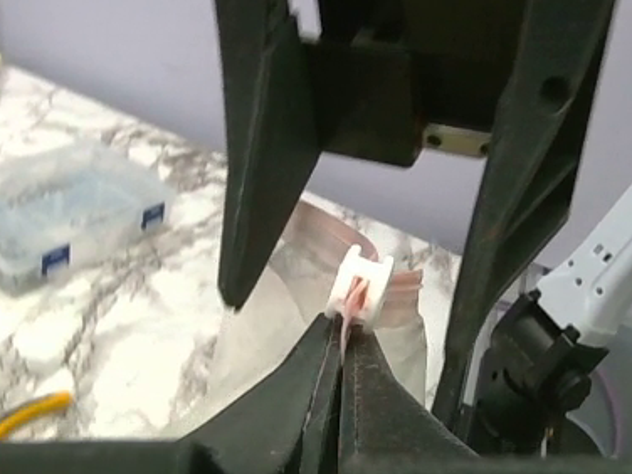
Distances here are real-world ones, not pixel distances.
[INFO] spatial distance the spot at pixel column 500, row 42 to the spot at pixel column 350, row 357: 5 in
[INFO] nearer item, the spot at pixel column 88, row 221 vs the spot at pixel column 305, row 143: the spot at pixel column 305, row 143
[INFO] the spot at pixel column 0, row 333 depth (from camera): 22 in
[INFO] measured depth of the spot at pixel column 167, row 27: 34 in
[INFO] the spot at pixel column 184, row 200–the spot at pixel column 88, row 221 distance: 6 in
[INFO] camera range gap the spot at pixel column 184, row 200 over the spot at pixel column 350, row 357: 26 in
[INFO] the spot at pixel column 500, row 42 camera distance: 8 in
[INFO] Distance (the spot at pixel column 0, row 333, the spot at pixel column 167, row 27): 19 in
